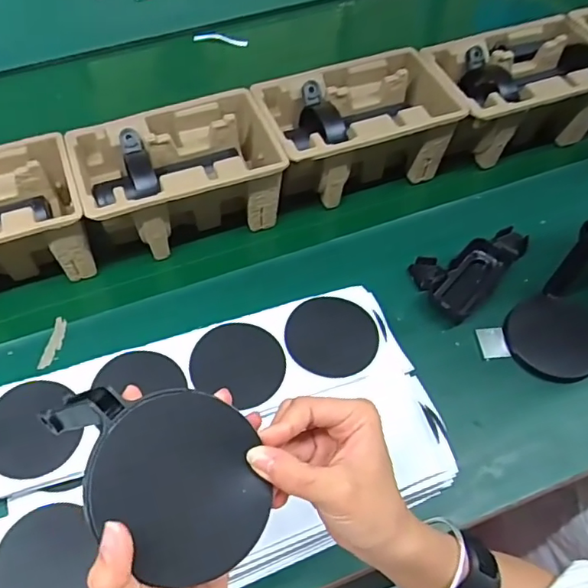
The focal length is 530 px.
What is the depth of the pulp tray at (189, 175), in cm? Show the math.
Opposite edges: (81, 205), (283, 152)
Actual size: about 25.2 cm
Size in pixels = sqrt((283 - 81)^2 + (205 - 152)^2) = 209 px
Depth = focal length * actual size / size in pixels = 530 * 25.2 / 209 = 63.9 cm
